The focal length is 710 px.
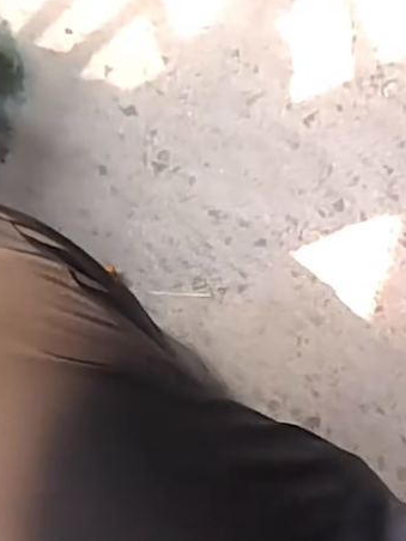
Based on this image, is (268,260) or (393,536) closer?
(393,536)

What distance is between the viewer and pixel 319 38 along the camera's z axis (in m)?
0.862

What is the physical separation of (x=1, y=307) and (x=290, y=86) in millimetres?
613

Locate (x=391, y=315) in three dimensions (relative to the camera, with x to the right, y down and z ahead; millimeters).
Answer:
(204, 52, 792)

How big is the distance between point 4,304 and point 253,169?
557 mm

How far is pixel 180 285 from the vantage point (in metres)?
0.802

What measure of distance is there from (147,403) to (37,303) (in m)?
0.070

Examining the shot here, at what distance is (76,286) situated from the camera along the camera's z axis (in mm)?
346

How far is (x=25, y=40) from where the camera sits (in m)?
0.864

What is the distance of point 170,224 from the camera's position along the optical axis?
81.7cm

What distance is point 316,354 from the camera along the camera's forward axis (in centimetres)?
78.4

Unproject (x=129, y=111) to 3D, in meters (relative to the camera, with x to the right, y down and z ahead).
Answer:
(-0.085, -0.176, 0.848)

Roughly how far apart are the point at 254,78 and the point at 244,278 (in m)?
0.230

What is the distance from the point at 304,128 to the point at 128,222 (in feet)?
0.737

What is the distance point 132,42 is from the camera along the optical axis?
2.845 feet

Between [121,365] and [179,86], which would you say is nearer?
[121,365]

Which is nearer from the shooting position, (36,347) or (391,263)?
(36,347)

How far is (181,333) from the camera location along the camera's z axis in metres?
0.794

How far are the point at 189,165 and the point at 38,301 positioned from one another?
53.2 centimetres

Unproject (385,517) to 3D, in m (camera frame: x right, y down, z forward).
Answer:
(0.104, 0.141, 0.397)

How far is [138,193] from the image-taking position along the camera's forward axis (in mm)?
822

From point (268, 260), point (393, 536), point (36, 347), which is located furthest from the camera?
point (268, 260)

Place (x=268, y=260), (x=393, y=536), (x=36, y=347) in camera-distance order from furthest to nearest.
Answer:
(x=268, y=260) > (x=393, y=536) > (x=36, y=347)
